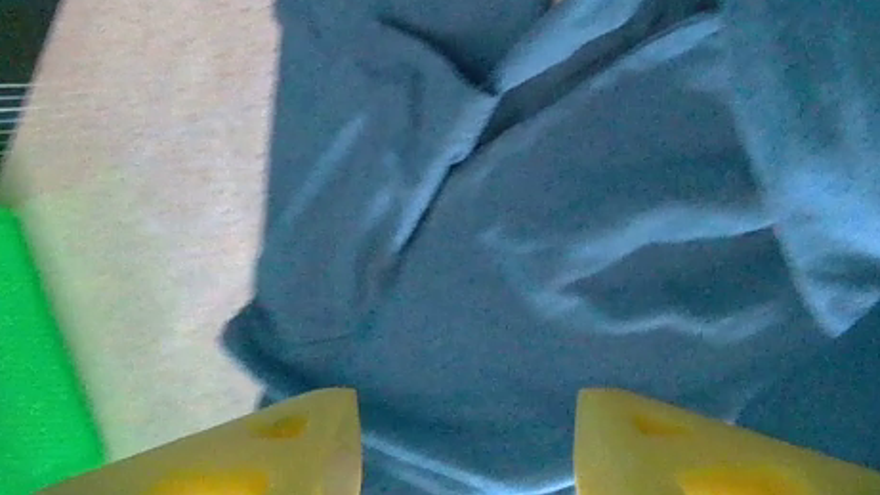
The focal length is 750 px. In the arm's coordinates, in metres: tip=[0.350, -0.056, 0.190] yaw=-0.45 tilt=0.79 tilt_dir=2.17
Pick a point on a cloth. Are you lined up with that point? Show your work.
Cloth: pixel (632, 186)
Where the gripper would land, going straight down: (809, 239)
Gap right in the image ≈ -0.064 m
Gap up in the image ≈ 0.006 m
Image right, in the arm's axes = (cos(yaw), sin(yaw)) = (cos(-0.45), sin(-0.45)) = (0.900, -0.435)
Image up, in the arm's axes = (-sin(yaw), cos(yaw)) = (0.435, 0.900)
Move = gap right · image right + gap up · image up = -0.064 · (0.900, -0.435) + 0.006 · (0.435, 0.900) = (-0.055, 0.033) m
New position = tip + move = (0.350, -0.056) + (-0.055, 0.033) = (0.295, -0.023) m
Distance to move = √((-0.055)² + 0.033²) = 0.064 m
Lined up (within 0.02 m)? 0.064 ≥ 0.02, so no
